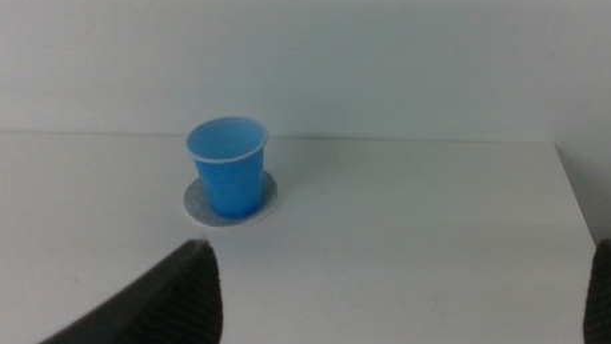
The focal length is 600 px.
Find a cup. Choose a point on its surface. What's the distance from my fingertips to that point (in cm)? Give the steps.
Where the fingertips would meet: at (401, 291), depth ≈ 11.9 cm
Cup: at (227, 140), depth ≈ 57.1 cm
Forward = object depth - fingertip depth = 57.1 - 11.9 = 45.2 cm
Right of the fingertips ≈ -13.7 cm
Down from the fingertips ≈ -2.0 cm
Total distance = sqrt(forward^2 + right^2 + down^2) = sqrt(45.2^2 + (-13.7)^2 + (-2.0)^2) = 47.3 cm
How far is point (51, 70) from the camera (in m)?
0.647
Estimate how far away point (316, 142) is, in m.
0.694
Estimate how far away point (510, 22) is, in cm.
60.7
